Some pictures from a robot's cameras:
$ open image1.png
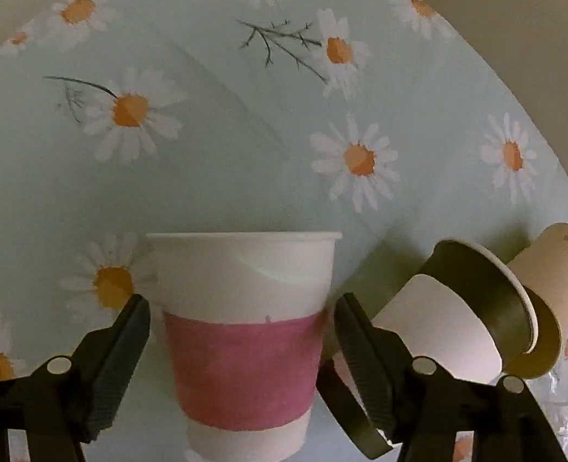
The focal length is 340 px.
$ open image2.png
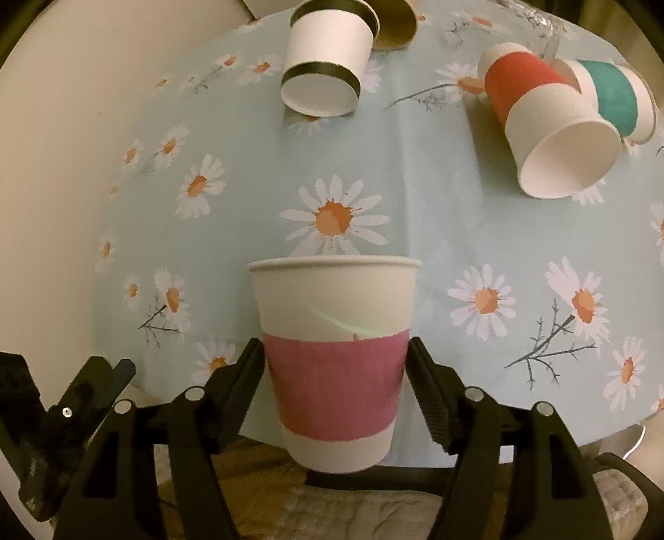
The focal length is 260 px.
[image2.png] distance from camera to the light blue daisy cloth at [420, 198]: 146 millimeters.
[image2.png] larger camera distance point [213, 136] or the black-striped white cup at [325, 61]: Point [213, 136].
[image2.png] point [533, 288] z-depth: 118 millimeters.
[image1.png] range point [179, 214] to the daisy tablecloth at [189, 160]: 29 millimeters.
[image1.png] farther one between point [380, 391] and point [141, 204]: Point [141, 204].
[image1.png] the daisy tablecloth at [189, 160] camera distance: 168 millimeters.
